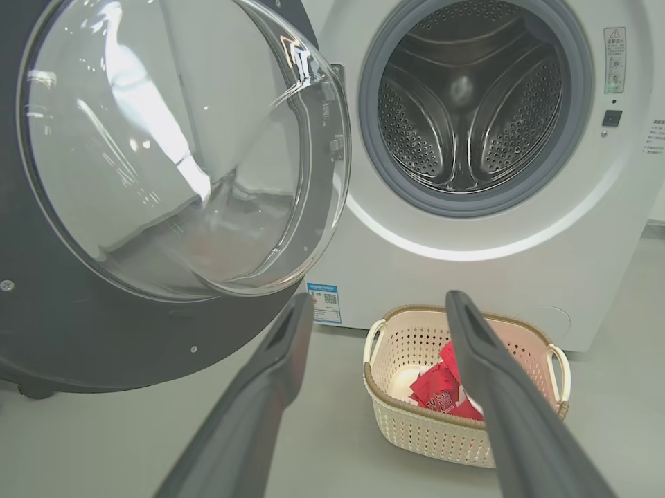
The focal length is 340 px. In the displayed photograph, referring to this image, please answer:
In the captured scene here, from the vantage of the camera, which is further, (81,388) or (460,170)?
(460,170)

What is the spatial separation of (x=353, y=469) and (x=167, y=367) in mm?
298

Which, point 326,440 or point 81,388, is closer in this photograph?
point 81,388

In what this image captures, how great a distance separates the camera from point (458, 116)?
53.0 centimetres

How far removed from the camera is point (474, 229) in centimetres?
53.2

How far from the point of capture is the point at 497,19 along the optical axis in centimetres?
43.2

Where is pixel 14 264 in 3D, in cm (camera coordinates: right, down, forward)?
(-18.7, 0.9, 21.5)

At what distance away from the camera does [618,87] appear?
0.387m

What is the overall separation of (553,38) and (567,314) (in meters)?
0.447

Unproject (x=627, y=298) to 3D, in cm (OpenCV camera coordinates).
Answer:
(81.0, 13.4, 81.8)

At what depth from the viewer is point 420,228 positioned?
55.6 centimetres

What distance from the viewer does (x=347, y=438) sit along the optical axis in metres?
0.488

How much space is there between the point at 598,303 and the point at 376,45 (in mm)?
554

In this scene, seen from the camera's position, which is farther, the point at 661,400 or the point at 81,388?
the point at 661,400

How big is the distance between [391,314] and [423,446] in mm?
209

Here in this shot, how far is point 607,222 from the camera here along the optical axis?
0.457 metres

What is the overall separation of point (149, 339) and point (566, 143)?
1.786ft

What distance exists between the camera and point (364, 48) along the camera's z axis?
1.485ft

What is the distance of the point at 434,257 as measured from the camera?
565 mm

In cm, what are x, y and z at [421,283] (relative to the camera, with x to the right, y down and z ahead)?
(16.4, 6.4, 60.3)

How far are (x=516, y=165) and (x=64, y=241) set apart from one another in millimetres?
516
